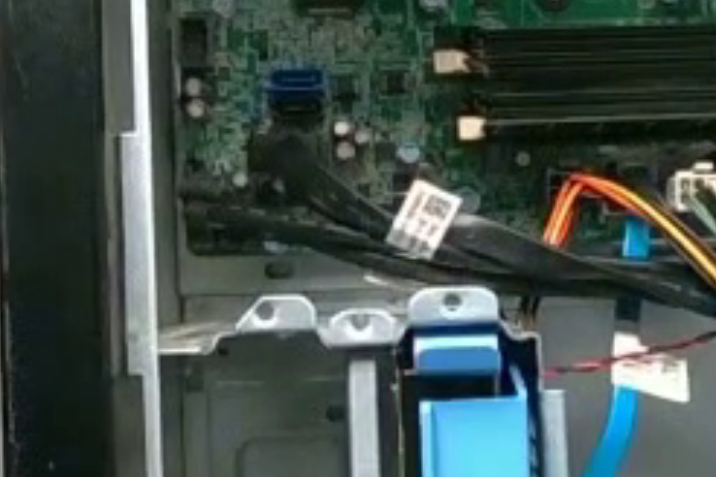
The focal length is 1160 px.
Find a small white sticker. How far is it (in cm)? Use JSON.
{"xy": [432, 207], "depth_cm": 29.3}
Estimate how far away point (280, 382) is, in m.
0.375
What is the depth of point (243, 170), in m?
0.357
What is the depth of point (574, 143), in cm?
35.9
